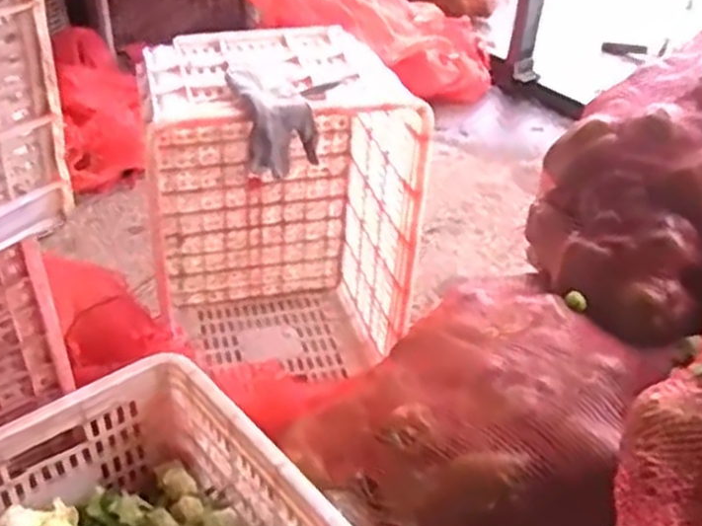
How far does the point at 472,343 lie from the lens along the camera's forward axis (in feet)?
2.96

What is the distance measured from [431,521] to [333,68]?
1.932 feet

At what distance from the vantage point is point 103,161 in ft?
5.56

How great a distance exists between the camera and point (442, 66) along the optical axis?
1.99m

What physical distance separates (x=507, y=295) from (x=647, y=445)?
35.8 cm

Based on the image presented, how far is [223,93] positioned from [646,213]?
1.667 ft

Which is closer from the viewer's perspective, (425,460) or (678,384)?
(678,384)

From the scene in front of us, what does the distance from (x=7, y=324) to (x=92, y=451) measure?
18.4 cm

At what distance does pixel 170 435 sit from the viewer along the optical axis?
3.096 ft

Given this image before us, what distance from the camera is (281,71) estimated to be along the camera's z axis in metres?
1.03

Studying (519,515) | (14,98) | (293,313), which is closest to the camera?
(14,98)

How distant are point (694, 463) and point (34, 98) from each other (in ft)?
1.93

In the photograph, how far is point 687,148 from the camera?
2.967 ft

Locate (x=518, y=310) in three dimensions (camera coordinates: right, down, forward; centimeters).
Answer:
(19.1, 5.5, 90.7)

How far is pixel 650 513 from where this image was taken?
0.58 m

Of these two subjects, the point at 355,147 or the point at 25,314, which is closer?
the point at 25,314

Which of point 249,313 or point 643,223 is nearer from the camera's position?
point 643,223

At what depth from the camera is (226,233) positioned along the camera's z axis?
4.188 ft

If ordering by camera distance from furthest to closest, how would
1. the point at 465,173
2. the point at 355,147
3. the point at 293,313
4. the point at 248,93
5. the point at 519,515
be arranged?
the point at 465,173, the point at 293,313, the point at 355,147, the point at 248,93, the point at 519,515

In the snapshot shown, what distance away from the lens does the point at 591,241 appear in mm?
917

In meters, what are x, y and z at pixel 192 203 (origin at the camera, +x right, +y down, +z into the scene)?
(-0.257, -0.096, 1.220)

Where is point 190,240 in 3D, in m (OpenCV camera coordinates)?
(-0.269, -0.038, 1.262)

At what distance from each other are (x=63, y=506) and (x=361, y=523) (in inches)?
13.08
